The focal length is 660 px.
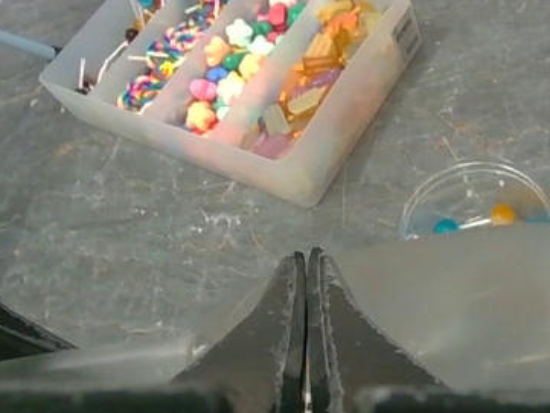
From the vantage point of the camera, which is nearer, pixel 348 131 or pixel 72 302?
pixel 348 131

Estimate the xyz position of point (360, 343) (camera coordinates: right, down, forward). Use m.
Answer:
(0.012, 0.019, 0.092)

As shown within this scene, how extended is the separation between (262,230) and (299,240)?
31 millimetres

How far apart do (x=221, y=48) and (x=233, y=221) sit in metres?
0.14

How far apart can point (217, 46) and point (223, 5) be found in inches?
2.82

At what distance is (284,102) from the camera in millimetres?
490

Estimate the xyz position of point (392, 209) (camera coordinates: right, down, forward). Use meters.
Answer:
(0.078, 0.002, 0.434)

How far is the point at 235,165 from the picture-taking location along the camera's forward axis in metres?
0.47

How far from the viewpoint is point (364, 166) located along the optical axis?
0.46 m

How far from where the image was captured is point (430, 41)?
19.75 inches

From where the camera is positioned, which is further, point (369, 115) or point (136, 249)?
point (136, 249)

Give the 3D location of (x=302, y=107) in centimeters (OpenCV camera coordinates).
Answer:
(2.0, -7.2, 47.7)

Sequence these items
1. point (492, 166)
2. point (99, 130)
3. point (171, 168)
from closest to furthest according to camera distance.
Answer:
point (492, 166) → point (171, 168) → point (99, 130)

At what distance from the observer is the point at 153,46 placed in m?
0.57

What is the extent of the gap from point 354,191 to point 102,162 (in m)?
0.24

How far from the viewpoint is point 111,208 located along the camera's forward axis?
1.782 ft

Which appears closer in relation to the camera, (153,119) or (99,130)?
(153,119)

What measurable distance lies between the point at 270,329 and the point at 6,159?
0.60 metres

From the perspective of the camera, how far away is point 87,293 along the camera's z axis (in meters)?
0.50

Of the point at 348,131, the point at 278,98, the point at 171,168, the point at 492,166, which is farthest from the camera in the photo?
the point at 171,168

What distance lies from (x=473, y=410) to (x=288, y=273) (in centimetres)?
9.7

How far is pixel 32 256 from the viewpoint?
0.55 m

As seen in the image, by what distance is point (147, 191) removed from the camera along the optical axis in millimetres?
537
